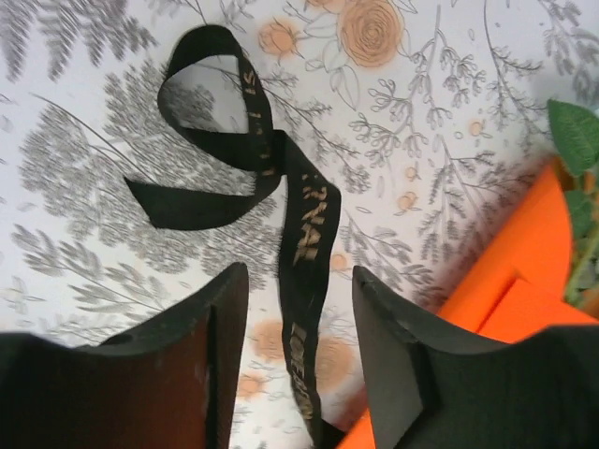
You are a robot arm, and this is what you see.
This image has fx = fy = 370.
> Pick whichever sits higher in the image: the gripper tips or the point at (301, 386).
In the image, the gripper tips appear higher than the point at (301, 386).
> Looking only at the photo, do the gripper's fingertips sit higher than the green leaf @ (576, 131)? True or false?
False.
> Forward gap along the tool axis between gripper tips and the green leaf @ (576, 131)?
It's 11.0 centimeters.
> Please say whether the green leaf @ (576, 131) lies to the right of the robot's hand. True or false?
true
